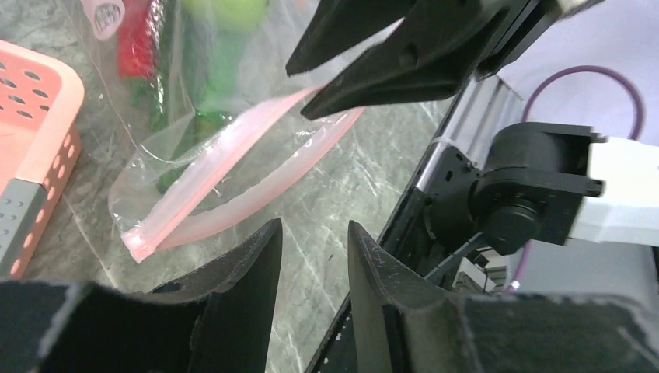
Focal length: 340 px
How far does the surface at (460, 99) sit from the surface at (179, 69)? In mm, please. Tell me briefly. Around 356 millimeters, point to point.
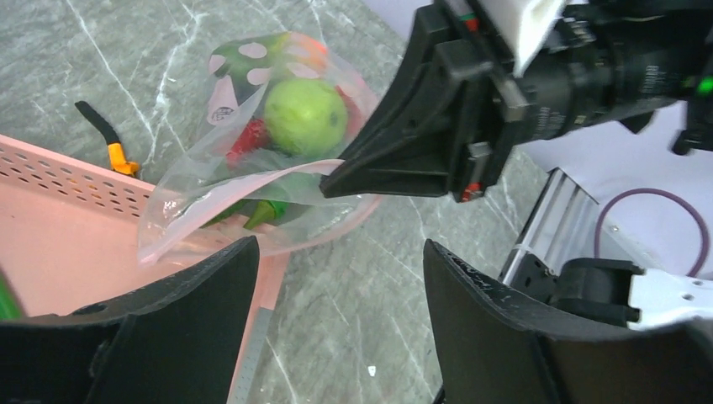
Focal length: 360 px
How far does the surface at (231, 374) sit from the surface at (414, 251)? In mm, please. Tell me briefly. Around 339 millimeters, point to point.
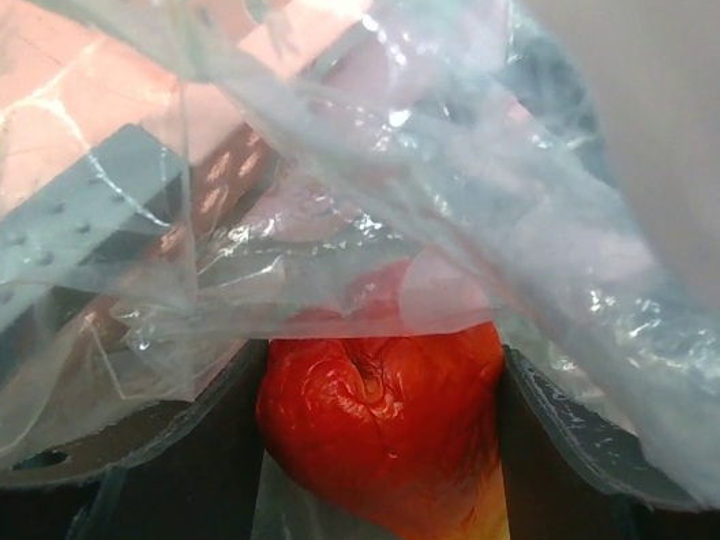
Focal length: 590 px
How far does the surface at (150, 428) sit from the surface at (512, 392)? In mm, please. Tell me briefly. Around 65 millimeters, point to point.
